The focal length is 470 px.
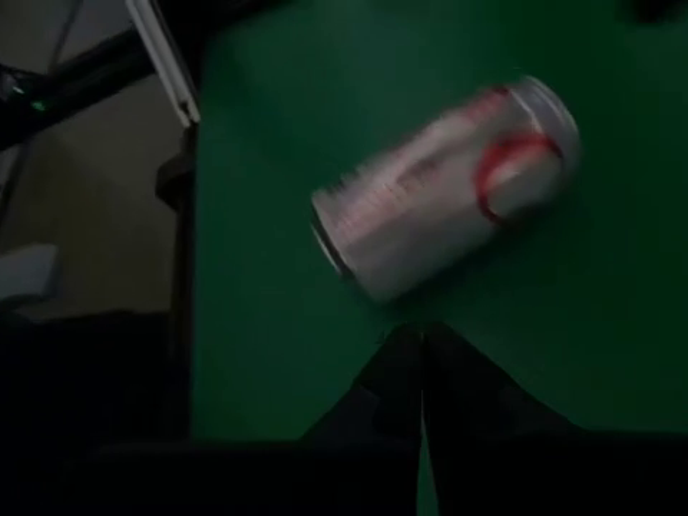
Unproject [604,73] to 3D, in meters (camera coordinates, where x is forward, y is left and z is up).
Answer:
(0.265, -0.152, 0.107)

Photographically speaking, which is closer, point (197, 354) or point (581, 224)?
point (581, 224)

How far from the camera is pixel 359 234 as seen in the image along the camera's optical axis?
8.31 inches

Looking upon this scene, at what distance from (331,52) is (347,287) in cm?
21.5

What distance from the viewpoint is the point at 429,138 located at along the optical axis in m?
0.21

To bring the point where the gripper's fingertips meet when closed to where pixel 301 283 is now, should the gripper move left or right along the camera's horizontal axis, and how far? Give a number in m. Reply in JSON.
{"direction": "left", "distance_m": 0.040}

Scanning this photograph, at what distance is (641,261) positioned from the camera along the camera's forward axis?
0.21 m

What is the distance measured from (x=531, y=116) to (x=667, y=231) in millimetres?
84

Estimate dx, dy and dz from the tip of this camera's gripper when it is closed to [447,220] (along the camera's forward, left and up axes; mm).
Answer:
(99, -32, 36)

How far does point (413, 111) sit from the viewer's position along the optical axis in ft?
1.02

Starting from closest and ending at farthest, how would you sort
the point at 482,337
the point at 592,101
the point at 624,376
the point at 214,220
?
1. the point at 624,376
2. the point at 482,337
3. the point at 592,101
4. the point at 214,220

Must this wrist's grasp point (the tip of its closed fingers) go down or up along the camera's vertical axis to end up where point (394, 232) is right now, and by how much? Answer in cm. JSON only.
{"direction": "up", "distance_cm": 3.0}

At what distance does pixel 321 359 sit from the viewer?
252mm

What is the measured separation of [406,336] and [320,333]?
0.555 feet

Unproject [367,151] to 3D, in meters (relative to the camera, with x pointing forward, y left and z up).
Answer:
(0.312, -0.016, 0.071)

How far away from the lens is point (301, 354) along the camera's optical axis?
25.8cm

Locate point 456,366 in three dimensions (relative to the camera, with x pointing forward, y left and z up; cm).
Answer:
(7.8, -1.9, -1.8)

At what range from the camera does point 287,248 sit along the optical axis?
0.30 meters

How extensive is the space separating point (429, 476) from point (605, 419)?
77 mm

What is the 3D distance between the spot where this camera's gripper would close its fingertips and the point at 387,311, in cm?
14.1

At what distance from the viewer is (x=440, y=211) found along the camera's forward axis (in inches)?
8.14

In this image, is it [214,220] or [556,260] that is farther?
[214,220]

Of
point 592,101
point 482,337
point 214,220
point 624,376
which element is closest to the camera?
point 624,376

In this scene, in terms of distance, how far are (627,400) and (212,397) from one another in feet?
0.68

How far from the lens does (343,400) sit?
6.8 cm

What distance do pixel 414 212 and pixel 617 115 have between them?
13.8cm
